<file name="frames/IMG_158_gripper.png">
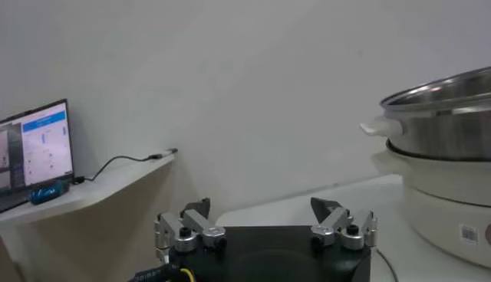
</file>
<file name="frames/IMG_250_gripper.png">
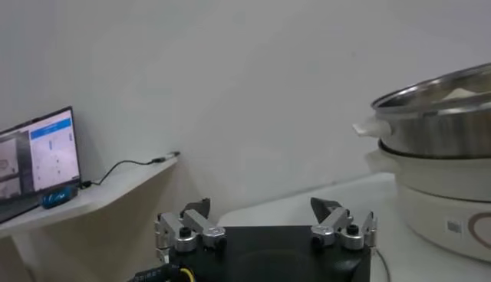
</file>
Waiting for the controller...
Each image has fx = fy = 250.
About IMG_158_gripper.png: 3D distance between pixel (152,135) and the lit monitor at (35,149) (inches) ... 14.3
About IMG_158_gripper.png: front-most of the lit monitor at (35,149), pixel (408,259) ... pixel (408,259)
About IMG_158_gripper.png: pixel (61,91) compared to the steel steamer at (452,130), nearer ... steel steamer at (452,130)
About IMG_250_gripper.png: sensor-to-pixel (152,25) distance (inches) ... 27.8
